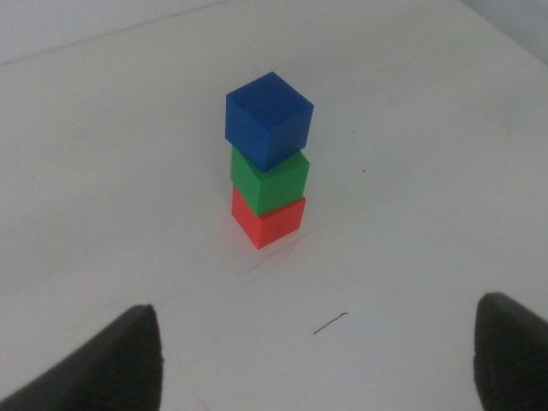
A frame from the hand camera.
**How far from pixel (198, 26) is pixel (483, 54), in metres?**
0.414 metres.

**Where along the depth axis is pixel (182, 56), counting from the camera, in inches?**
27.7 inches.

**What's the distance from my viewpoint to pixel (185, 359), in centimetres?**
45.2 centimetres.

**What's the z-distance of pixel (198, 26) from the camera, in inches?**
29.4 inches.

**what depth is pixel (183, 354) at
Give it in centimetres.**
45.4 centimetres.

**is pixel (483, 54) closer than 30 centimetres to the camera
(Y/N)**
N.

